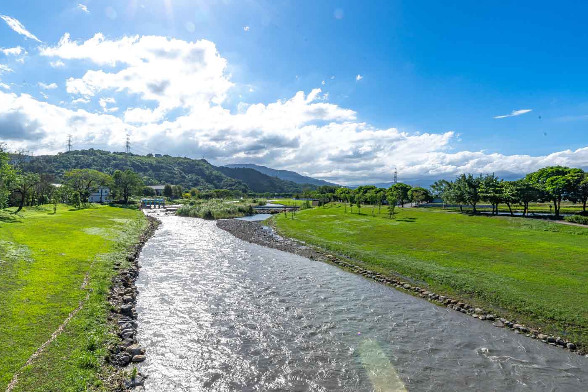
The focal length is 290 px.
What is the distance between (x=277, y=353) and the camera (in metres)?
11.6

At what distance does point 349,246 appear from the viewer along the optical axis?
31.2 meters

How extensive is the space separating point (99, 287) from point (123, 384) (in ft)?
31.0

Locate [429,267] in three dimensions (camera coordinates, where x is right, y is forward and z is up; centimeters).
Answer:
(1028, 2190, -556)

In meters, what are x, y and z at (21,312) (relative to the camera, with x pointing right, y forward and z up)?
(-11.42, 11.88, -4.94)

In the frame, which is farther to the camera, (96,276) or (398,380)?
(96,276)

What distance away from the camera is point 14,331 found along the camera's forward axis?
10394 mm

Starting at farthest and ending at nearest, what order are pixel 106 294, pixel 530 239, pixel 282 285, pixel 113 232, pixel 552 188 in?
pixel 552 188 > pixel 113 232 > pixel 530 239 > pixel 282 285 > pixel 106 294

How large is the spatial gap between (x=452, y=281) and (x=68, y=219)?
49.7m

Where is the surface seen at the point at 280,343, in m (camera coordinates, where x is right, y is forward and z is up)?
(-0.61, 12.36, -6.44)

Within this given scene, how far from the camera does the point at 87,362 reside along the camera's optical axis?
30.7 ft

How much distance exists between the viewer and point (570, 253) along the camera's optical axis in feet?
76.8

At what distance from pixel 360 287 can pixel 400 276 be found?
3.99 m

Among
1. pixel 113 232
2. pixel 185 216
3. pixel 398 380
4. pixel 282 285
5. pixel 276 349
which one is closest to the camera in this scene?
pixel 398 380

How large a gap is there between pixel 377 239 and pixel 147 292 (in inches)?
973

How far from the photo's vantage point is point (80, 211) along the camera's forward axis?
5956cm

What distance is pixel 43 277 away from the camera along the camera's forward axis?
54.1 feet

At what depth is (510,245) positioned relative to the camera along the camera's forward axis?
2730cm

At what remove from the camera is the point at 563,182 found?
5725 cm

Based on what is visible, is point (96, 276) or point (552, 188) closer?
point (96, 276)

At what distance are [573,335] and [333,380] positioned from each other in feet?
36.4

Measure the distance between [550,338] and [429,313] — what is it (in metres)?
4.88
